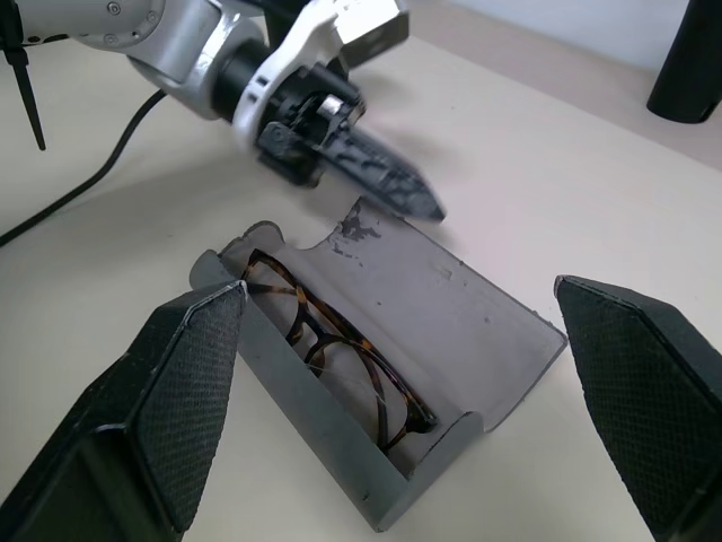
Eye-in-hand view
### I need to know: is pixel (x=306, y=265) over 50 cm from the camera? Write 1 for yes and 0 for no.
0

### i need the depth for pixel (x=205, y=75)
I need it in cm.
24 cm

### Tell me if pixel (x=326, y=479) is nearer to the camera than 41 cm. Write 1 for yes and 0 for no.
1

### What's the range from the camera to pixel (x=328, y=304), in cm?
25 cm

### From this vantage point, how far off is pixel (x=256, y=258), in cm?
26 cm

